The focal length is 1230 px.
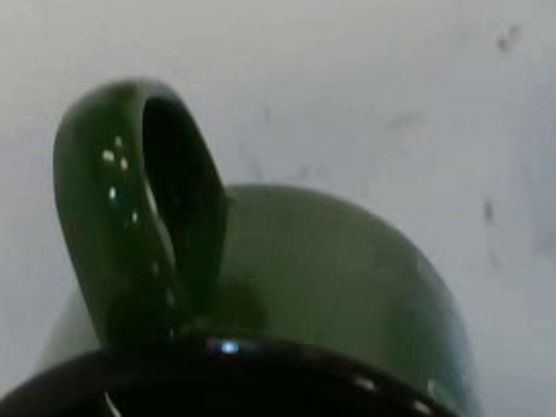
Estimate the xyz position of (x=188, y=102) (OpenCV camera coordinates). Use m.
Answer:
(-0.024, -0.028, 0.328)

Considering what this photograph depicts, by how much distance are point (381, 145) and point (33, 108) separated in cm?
9.8

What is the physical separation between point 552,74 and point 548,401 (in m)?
0.08

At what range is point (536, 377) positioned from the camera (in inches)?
11.29

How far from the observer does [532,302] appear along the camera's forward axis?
0.953 ft

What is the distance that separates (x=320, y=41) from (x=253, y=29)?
1.9cm

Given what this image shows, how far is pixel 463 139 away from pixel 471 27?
1.12 inches

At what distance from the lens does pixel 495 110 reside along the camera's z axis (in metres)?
0.30

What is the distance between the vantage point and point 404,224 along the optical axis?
0.994 feet

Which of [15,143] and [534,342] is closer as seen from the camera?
[534,342]

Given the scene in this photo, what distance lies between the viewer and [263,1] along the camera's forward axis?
32.9 centimetres

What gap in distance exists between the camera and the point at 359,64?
31.7cm

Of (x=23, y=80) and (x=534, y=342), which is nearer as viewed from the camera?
(x=534, y=342)

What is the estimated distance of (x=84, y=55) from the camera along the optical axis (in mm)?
340

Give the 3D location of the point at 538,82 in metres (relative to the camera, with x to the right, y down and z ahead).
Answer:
(0.063, -0.030, 0.301)

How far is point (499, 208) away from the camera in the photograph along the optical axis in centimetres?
29.7

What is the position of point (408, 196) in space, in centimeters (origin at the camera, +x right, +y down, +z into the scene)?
(3.2, -0.3, 30.5)

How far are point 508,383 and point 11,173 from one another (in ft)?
0.48

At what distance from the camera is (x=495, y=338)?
0.956 feet

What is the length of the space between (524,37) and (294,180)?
6.6 cm
